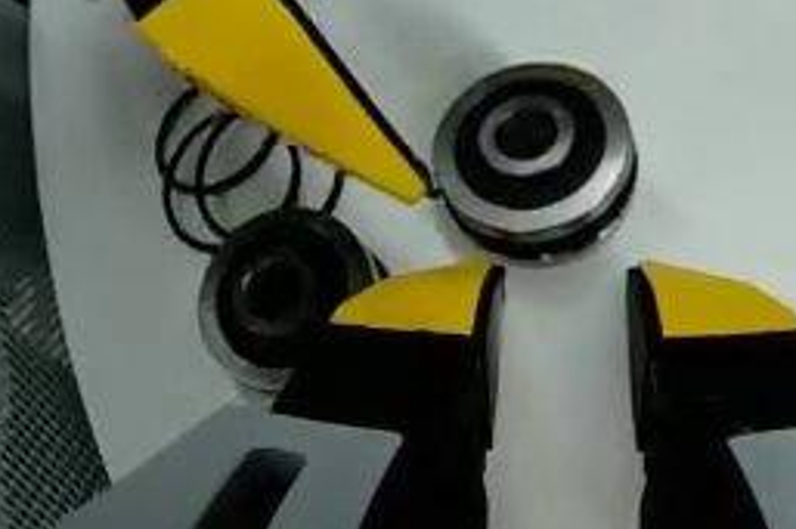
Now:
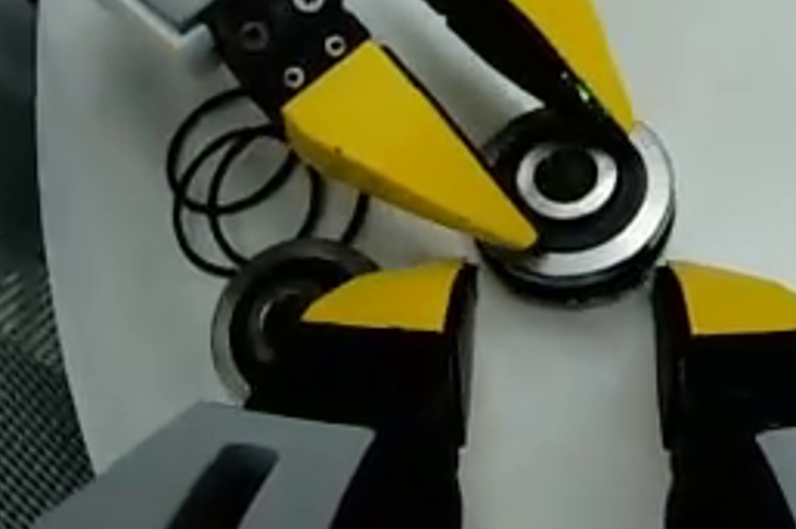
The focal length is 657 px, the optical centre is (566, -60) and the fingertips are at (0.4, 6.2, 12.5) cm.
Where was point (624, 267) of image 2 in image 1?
[580, 224]
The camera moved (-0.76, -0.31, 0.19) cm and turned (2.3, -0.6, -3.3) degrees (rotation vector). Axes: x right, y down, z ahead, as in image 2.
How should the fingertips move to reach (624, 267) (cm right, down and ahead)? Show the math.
In image 1: (580, 224)
Lens distortion: too large to triangulate
Estimated depth: about 11.3 cm
Right of the camera: about 1.1 cm
Down from the camera: about 6.2 cm
From the fingertips = (right, down, depth) - fingertips = (1.1, 6.2, 11.3) - (0.4, 6.2, 12.5) = (0.7, 0.0, -1.2) cm
Between the fingers? yes
